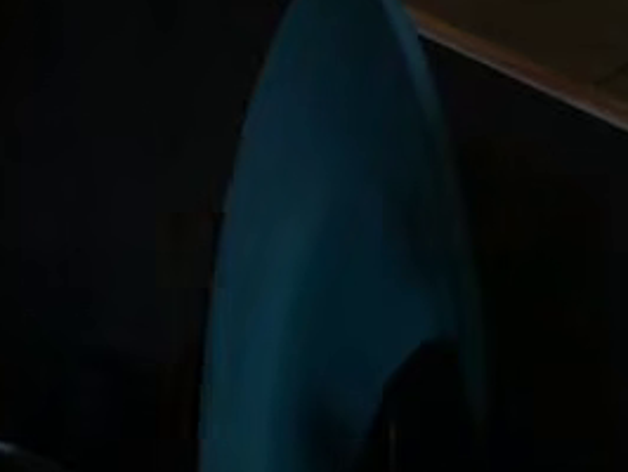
[request] Depth to the point at column 272, row 343, please.
[reply] about 214 millimetres
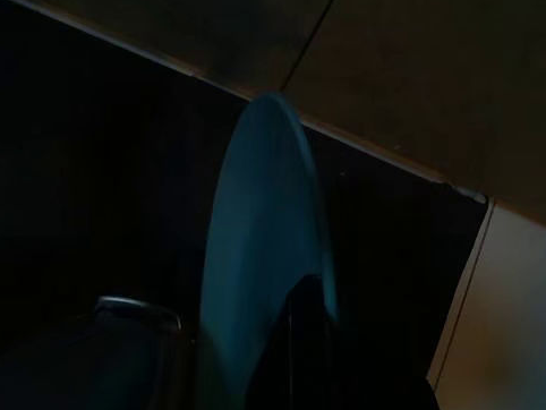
[request] Depth to the point at column 289, row 329, please.
[reply] about 84 millimetres
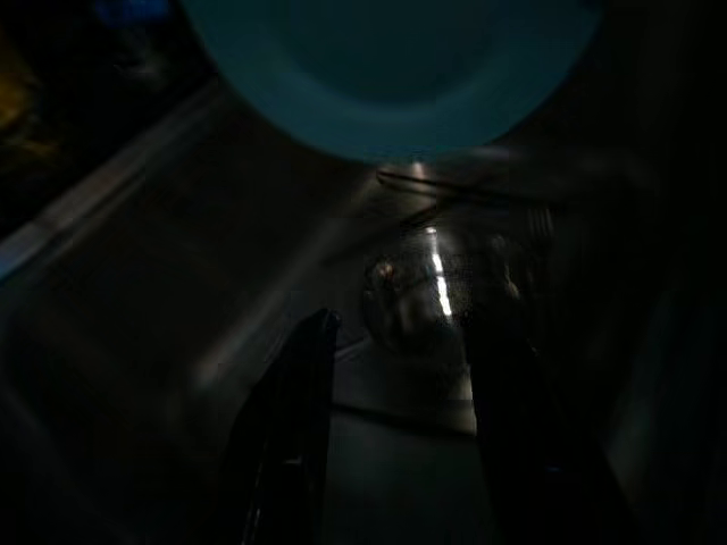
[request] Depth to the point at column 368, row 118, please.
[reply] about 283 millimetres
